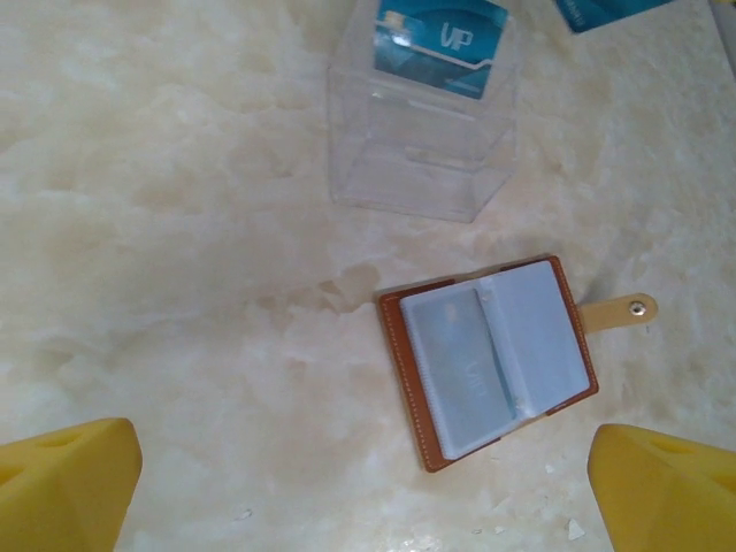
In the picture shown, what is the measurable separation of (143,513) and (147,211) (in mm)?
139

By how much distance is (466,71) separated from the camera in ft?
0.930

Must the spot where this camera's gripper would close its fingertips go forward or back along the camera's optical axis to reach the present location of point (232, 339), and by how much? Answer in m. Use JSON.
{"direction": "forward", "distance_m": 0.133}

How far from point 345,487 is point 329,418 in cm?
3.6

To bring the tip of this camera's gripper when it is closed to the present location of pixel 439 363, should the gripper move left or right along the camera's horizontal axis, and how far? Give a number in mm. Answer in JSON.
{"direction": "right", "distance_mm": 45}

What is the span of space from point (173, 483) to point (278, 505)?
0.167ft

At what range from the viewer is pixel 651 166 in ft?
1.429

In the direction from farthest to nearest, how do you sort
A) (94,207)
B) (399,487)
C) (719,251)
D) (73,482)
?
(719,251)
(399,487)
(94,207)
(73,482)

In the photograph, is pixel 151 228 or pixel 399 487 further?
pixel 399 487

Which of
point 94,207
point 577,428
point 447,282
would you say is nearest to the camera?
point 94,207

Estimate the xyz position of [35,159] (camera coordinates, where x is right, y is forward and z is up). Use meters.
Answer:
(-0.150, 0.207, 0.056)

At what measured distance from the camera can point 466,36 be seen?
0.900 ft

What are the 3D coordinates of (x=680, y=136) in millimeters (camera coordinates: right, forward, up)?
(339, 474, 152)

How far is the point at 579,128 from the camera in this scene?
39.7cm

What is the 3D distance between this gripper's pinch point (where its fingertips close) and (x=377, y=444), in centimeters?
16.4

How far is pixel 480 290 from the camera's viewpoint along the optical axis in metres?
0.294

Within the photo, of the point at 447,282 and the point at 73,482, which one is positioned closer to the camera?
the point at 73,482

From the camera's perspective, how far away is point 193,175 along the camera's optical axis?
0.779ft

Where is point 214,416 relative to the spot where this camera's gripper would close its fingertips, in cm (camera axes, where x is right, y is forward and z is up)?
(-7.0, 12.1, -3.1)

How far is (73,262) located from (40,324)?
0.030 metres

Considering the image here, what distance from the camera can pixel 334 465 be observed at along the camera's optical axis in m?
0.234

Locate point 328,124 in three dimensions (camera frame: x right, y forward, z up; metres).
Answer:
(-0.020, 0.282, 0.097)

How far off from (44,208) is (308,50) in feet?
0.592

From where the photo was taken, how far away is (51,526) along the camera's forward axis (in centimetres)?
7.0

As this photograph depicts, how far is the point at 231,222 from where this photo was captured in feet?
0.790

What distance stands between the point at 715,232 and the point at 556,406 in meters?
0.313

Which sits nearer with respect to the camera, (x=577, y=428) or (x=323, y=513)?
(x=323, y=513)
